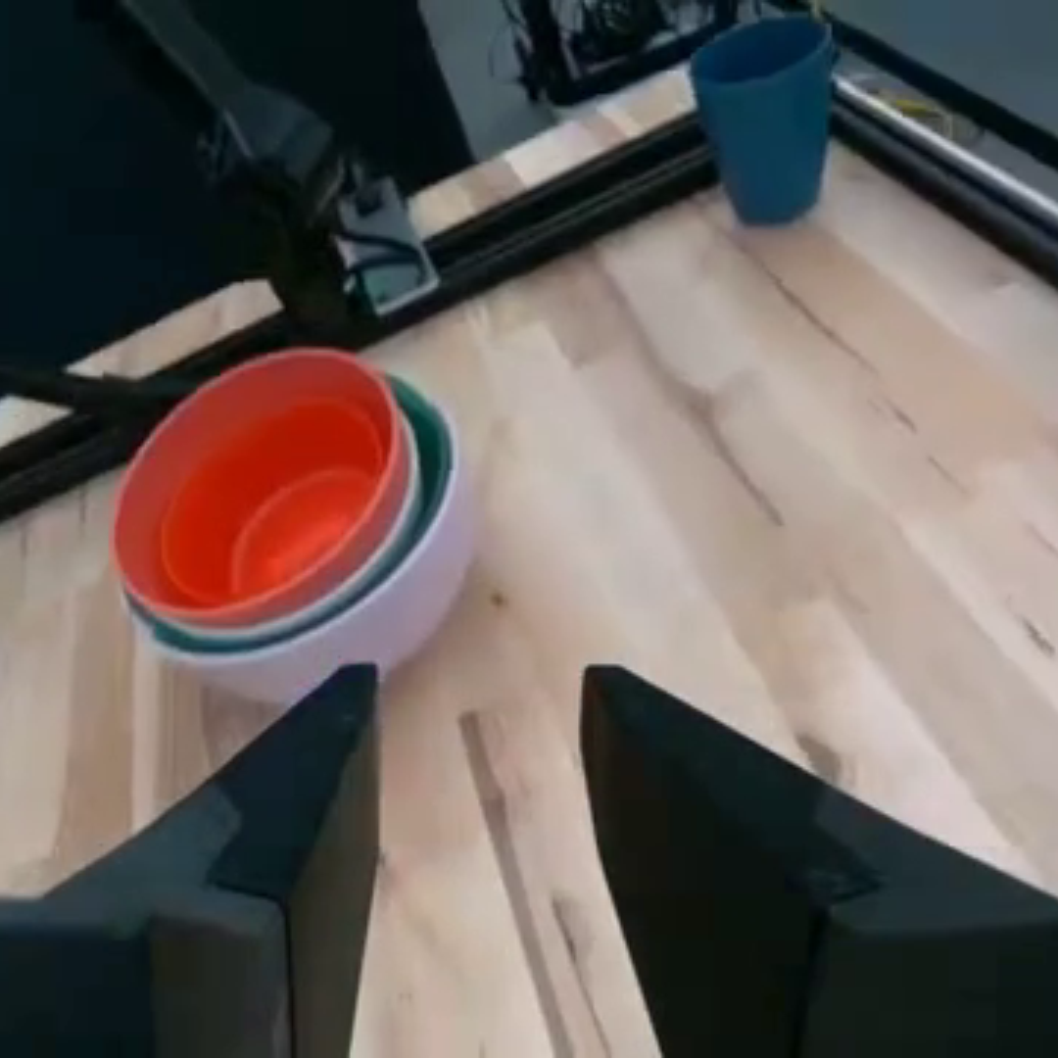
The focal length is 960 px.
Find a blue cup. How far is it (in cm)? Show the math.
Location: (759, 69)
Endpoints: (700, 120), (827, 120)
Size in the image = 827 - 700 = 127 px
Physical size ~ 7.1 cm
Depth = focal length * physical size / size in the image = 960 * 7.1 / 127 = 53.7 cm
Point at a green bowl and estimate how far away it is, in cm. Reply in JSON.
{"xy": [433, 442], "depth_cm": 45.3}
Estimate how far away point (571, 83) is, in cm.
264.2
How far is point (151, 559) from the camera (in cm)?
44.7
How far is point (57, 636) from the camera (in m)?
0.617
